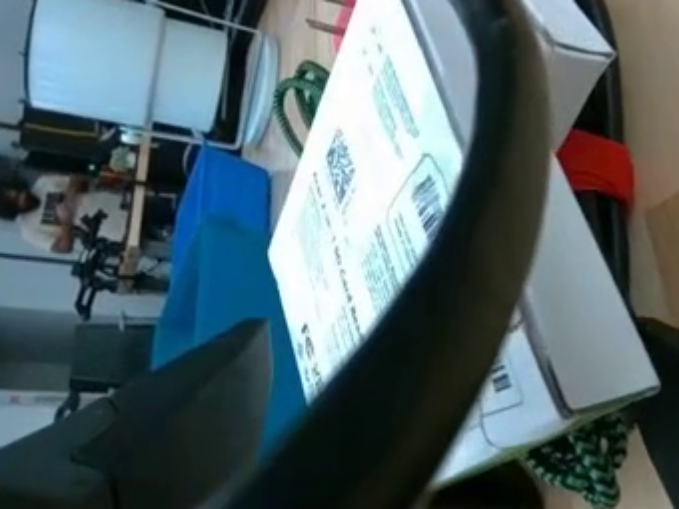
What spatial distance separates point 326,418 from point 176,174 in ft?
11.883

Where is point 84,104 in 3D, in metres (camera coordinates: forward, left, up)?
(0.545, 0.207, 0.123)

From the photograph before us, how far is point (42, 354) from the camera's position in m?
4.033

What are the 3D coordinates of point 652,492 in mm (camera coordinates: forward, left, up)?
(137, -69, -52)

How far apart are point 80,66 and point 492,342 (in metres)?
0.541

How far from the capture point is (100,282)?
364.2 cm

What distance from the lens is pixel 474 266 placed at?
48mm

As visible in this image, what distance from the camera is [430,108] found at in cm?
9.8

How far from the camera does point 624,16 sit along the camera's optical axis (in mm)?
161

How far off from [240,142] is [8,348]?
3885 millimetres

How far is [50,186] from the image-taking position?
3.698 metres

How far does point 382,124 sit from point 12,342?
14.286ft

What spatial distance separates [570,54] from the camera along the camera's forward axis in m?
0.118

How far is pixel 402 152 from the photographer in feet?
0.355

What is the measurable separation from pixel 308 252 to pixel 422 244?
0.198ft

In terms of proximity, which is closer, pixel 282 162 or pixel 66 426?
pixel 66 426

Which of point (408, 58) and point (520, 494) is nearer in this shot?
point (408, 58)

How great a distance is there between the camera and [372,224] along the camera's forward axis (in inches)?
4.78

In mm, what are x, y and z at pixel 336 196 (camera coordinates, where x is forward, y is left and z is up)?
(139, 0, 12)

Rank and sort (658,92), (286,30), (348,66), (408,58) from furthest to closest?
(286,30)
(658,92)
(348,66)
(408,58)

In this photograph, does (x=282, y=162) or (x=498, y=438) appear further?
(x=282, y=162)

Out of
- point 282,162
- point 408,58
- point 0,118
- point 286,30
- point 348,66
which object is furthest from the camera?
point 0,118

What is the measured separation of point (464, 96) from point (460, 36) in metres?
0.012
